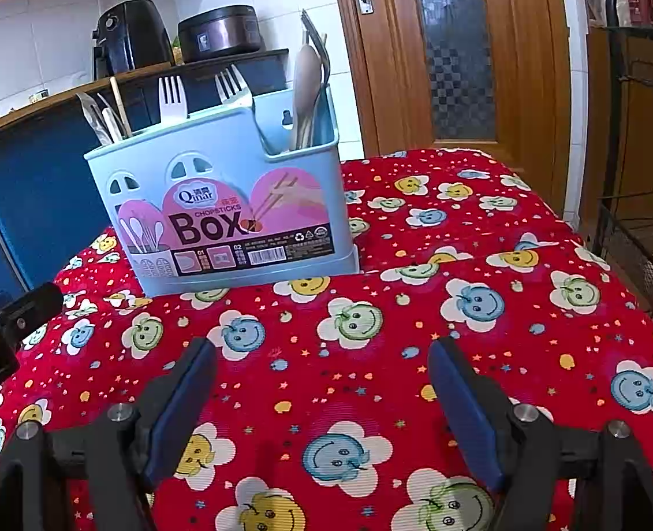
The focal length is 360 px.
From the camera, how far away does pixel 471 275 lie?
0.703 feet

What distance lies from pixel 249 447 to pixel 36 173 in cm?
66.6

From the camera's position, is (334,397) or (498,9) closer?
(334,397)

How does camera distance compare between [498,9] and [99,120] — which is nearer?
[99,120]

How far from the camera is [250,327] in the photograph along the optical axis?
224 millimetres

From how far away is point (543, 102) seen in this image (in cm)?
104.6

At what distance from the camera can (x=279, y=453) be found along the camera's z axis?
14.7cm

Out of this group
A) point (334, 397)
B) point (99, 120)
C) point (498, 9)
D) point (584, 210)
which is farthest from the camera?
point (584, 210)

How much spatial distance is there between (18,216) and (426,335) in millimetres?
693

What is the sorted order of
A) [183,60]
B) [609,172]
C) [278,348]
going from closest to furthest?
[278,348] < [609,172] < [183,60]

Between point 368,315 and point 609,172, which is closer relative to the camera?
point 368,315

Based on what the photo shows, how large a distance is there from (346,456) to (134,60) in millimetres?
1116

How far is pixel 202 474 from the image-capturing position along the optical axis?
140mm

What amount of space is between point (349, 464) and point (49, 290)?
172mm

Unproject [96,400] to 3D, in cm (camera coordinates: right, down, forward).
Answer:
(-15.1, 9.1, 18.6)

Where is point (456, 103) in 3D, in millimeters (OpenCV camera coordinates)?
(504, -617, 1198)

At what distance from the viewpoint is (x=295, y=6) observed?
1.148 m

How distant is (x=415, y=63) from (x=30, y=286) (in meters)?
1.381

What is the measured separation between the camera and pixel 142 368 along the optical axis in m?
0.207

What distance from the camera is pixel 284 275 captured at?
0.849ft

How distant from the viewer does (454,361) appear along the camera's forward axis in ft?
0.313

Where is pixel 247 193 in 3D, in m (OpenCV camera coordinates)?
(-0.051, -0.046, 0.224)

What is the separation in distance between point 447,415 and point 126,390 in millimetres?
192
